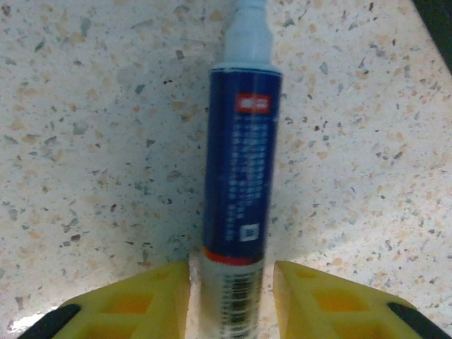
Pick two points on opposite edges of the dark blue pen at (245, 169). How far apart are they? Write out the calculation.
True size ~ 1.8 cm
Edge pixels: (206, 167), (273, 172)
Size in pixels = sqrt((273 - 206)**2 + (172 - 167)**2) = 67 px
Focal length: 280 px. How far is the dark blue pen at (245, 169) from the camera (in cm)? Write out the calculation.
Distance from the camera = focal length * true size / size in pixels = 280 * 1.8 / 67 = 7.5 cm
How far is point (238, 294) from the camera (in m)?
0.078
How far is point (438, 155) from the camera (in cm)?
10.1
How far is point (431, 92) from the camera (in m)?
0.094
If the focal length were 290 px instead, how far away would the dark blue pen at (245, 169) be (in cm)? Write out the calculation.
Distance from the camera = focal length * true size / size in pixels = 290 * 1.8 / 67 = 7.8 cm
